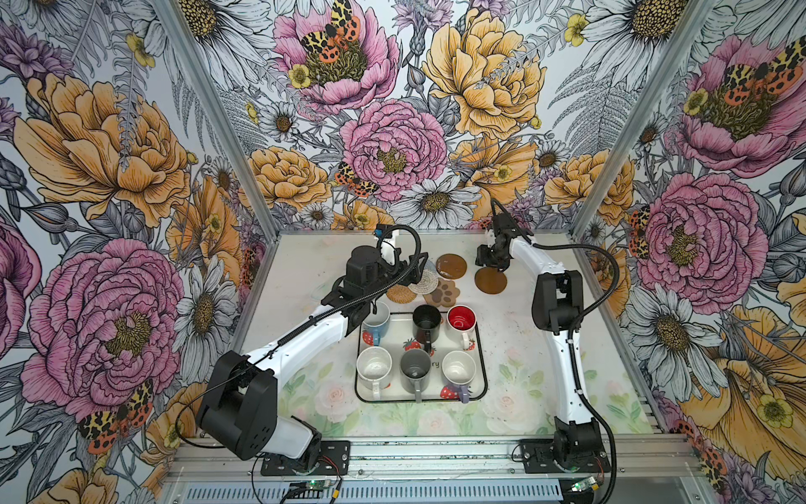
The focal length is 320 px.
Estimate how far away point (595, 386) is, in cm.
86.6
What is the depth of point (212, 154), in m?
0.917
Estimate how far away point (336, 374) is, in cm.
88.0
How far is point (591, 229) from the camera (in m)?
1.204
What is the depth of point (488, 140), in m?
1.006
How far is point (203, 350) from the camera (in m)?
0.861
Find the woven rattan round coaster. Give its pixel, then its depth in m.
(399, 293), 1.058 m
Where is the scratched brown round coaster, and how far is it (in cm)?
(451, 266), 114.0 cm
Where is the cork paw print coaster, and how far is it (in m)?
(446, 293), 1.059 m
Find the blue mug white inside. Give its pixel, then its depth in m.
(376, 325), 0.868 m
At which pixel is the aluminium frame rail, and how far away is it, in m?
(646, 454), 0.767 m
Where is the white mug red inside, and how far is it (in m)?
(460, 320), 0.965 m
